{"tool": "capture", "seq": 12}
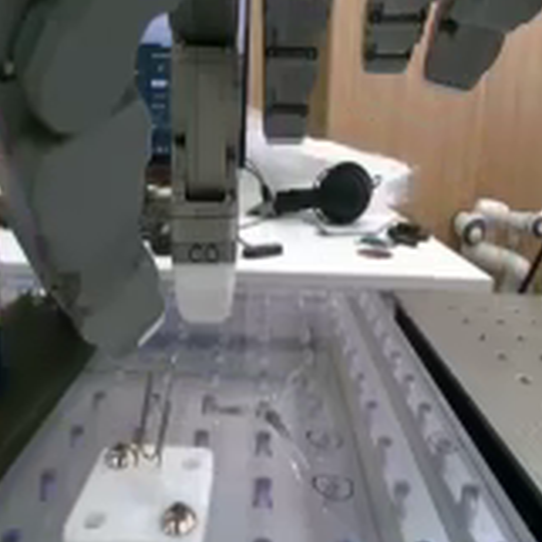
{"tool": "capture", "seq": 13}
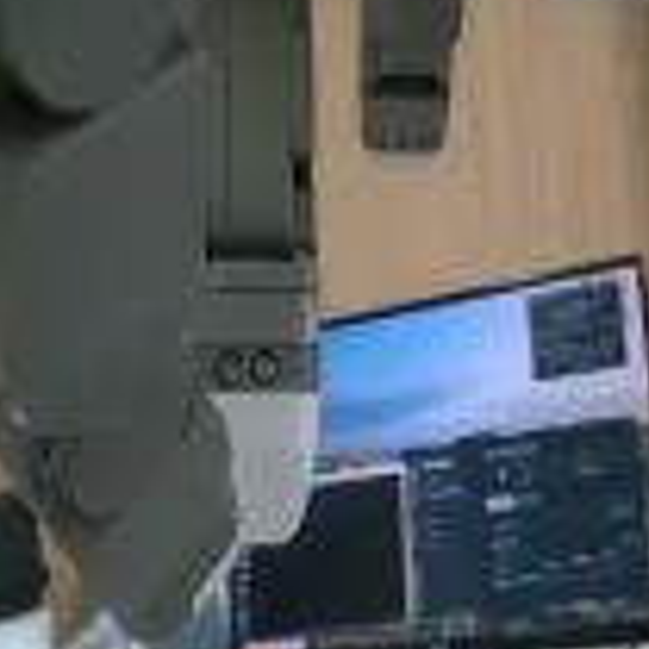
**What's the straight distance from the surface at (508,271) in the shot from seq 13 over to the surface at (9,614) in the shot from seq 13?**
about 71.3 inches

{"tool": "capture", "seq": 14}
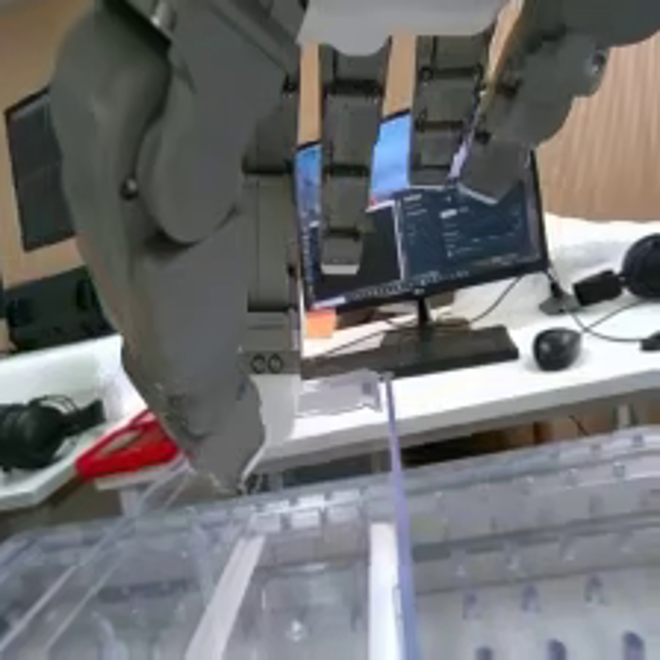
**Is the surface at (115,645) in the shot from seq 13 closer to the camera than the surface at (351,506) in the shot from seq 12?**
no

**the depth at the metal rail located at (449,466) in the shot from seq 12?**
about 7.0 inches

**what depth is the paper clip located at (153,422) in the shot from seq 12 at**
about 7.7 inches

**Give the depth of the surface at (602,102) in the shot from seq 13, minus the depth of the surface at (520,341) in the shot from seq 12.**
91.9 inches

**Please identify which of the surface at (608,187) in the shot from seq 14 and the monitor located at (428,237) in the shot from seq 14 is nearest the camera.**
the monitor located at (428,237) in the shot from seq 14

